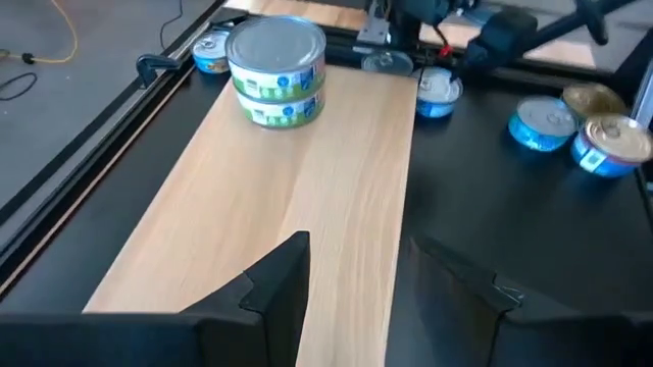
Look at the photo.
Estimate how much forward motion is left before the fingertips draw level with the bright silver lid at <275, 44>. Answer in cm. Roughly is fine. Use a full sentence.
Projected onto the approach axis, the distance from the fingertips to the bright silver lid at <275, 44> comes to 20 cm.
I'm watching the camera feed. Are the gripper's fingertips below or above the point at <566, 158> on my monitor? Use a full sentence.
In the shot, the gripper's fingertips are below the point at <566, 158>.
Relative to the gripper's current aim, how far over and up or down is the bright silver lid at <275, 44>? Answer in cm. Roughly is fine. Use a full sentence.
The alignment correction needed for the bright silver lid at <275, 44> in the gripper's frame is 6 cm left and 7 cm up.
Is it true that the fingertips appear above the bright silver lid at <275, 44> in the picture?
No.
